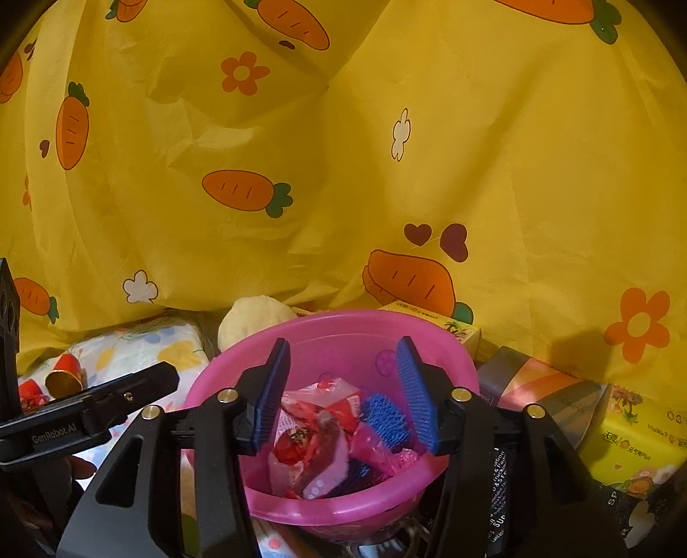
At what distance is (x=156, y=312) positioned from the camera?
0.42m

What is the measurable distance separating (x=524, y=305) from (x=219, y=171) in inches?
20.04

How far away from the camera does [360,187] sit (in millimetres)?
417

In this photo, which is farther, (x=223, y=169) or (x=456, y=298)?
(x=223, y=169)

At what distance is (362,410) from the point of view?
222 millimetres

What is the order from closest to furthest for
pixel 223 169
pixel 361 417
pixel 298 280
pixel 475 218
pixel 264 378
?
1. pixel 264 378
2. pixel 361 417
3. pixel 475 218
4. pixel 223 169
5. pixel 298 280

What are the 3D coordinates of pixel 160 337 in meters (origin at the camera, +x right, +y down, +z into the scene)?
(-0.309, 0.096, 0.371)

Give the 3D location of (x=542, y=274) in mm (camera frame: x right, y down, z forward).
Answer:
(212, -7, 222)

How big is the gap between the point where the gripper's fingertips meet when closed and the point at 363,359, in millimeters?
186

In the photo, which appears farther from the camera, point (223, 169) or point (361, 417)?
point (223, 169)

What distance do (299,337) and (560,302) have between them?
298mm

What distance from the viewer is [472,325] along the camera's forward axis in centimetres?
32.3

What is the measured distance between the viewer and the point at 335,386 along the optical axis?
0.27m

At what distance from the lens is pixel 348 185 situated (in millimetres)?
441

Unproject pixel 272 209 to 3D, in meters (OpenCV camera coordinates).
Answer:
(-0.128, -0.134, 0.474)

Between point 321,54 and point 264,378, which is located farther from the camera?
point 321,54

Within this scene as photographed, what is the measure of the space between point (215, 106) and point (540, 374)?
61.5 centimetres

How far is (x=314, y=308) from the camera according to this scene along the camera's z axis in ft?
1.86

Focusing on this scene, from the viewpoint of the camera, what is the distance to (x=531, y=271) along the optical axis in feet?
0.76

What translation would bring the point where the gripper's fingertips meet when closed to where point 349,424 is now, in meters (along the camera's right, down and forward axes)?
(0.006, 0.087, 0.077)

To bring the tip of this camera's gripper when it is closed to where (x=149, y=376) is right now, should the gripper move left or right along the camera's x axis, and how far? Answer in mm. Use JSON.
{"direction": "left", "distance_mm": 105}

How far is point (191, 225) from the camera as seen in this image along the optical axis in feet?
1.38

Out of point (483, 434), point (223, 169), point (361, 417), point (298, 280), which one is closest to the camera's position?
point (483, 434)

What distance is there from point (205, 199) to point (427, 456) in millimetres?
497

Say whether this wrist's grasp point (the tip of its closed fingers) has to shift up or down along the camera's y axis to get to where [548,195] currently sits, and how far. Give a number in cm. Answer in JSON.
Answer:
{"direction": "up", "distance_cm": 11.9}

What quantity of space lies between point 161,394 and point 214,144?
428 millimetres

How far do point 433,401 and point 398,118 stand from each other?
340 mm
